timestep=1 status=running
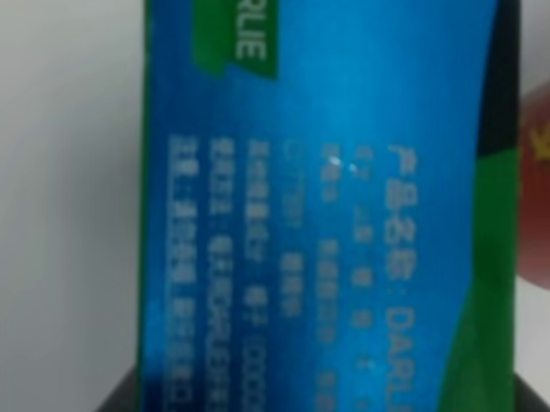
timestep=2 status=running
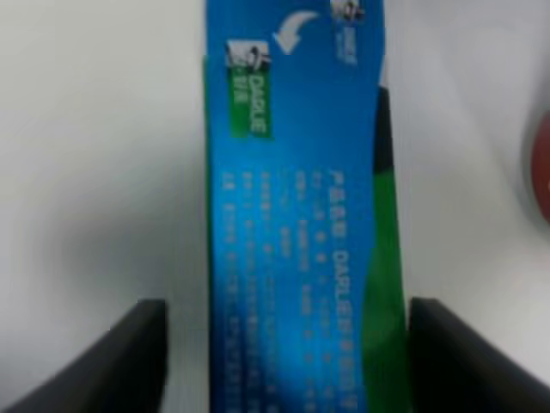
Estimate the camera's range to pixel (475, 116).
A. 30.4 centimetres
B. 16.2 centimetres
B
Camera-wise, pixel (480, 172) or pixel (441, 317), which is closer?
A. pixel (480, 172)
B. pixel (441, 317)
B
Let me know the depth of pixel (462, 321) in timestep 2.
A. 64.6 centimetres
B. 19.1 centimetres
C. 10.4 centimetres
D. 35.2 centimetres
C
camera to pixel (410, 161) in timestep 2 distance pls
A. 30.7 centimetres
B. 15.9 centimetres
B
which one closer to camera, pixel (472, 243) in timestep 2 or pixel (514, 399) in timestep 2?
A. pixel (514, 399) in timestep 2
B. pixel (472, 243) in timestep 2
A
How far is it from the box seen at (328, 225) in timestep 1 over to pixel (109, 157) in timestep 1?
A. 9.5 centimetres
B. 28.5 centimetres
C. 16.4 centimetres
C
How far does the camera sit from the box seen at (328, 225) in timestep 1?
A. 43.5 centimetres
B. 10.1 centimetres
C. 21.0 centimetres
B
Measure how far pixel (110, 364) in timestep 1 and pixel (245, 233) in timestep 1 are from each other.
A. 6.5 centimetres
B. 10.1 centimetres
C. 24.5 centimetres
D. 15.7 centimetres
D
